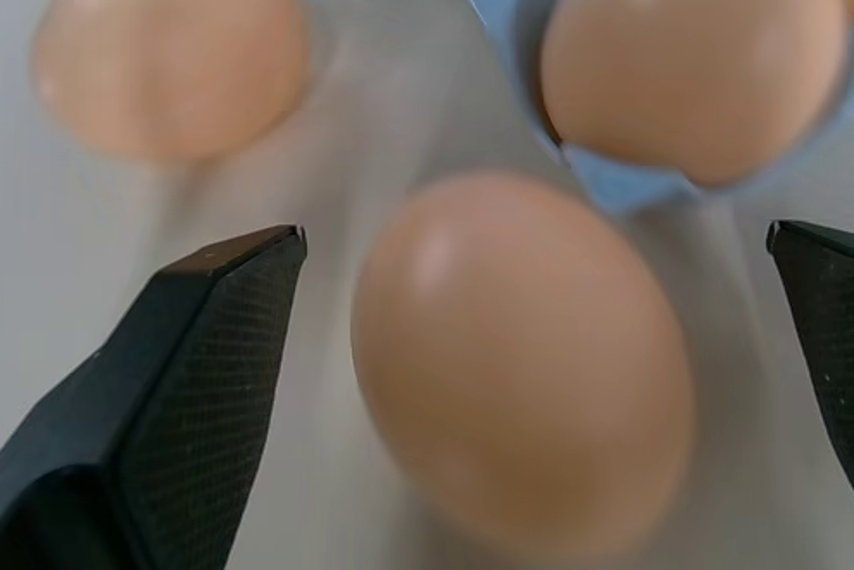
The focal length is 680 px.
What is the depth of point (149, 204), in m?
0.14
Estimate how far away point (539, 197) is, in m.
0.09
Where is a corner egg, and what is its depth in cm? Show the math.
Location: (697, 42)
Edge pixels: (560, 2), (839, 84)
Apparent size = √((839 − 560)² + (84 − 2)²) = 291 px
Actual size ≈ 3.9 cm
Depth = focal length × actual size / apparent size = 680 × 3.9 / 291 = 9.1 cm
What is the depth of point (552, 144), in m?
0.10
